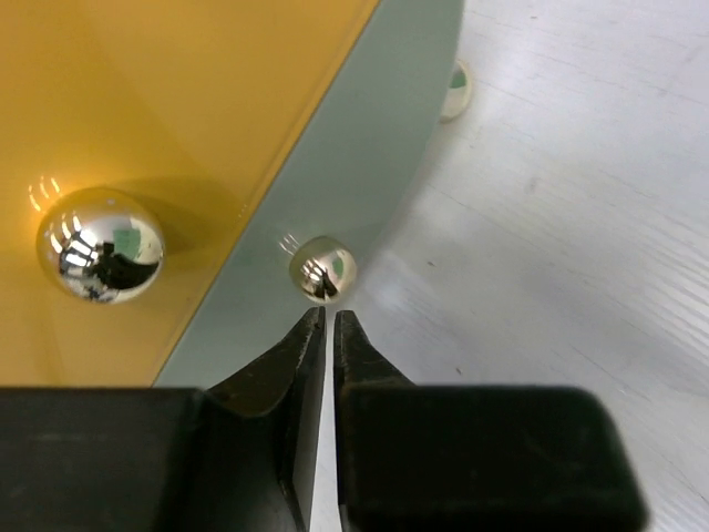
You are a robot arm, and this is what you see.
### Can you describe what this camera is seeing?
Two dark gripper jaws point up from the bottom of the view toward a piece with a glossy yellow face and a grey-green face, each with a shiny round knob on it. Part of another round, pale piece shows at the far edge of the grey-green face. To the right is a pale, lightly scratched surface with a few small dark specks.

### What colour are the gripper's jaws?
Black or very dark grey

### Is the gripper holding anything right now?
No, its jaws are nearly closed with nothing visible between them, though the tips are close to a shiny round knob.

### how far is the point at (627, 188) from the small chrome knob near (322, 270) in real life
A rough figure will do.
113 millimetres

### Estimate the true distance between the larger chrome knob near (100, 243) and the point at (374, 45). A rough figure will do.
80 millimetres

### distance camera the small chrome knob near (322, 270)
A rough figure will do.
145 millimetres

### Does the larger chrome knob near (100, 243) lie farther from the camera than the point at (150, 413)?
yes

